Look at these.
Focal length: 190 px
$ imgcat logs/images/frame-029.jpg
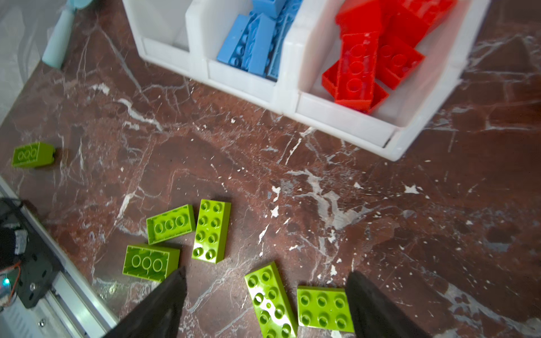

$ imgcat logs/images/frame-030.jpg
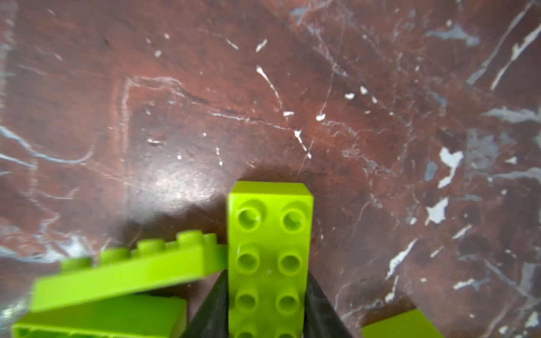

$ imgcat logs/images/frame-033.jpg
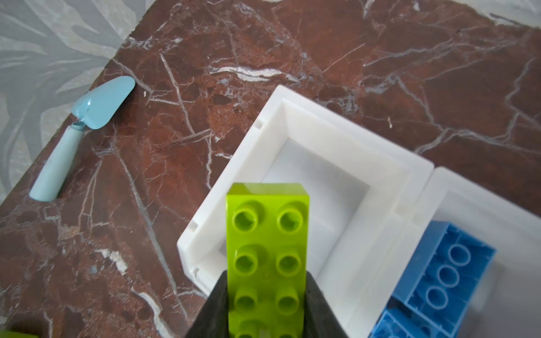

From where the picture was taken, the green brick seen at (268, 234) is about 7.1 centimeters away.
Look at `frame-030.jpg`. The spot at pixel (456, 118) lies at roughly 8.4 centimeters from the camera.
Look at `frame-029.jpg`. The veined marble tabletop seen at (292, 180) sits 22.5 centimeters from the camera.
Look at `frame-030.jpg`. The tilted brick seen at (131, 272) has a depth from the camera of 7.5 centimeters.
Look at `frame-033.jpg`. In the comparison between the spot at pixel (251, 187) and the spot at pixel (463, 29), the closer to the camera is the spot at pixel (251, 187).
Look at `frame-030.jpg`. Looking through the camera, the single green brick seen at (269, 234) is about 7.3 centimeters away.
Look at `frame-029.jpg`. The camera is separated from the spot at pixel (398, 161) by 20.0 centimeters.
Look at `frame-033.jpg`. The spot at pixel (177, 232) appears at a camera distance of 23.0 centimeters.
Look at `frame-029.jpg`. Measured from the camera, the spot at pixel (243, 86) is 22.0 centimeters away.
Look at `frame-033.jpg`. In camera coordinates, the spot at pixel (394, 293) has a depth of 14.7 centimeters.
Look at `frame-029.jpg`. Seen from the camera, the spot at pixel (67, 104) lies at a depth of 35.8 centimeters.
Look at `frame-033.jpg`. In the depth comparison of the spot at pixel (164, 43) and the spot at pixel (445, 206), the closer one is the spot at pixel (445, 206).
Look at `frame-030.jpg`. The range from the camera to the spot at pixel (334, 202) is 9.1 centimeters.
